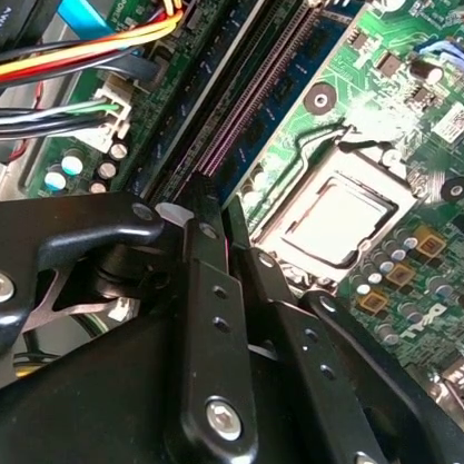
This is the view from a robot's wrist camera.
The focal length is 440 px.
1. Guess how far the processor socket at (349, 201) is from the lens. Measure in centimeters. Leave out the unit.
18
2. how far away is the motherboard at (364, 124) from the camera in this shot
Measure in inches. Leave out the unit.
7
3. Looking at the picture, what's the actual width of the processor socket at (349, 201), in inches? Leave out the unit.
2
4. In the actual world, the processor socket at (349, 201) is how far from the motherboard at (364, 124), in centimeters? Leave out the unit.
3
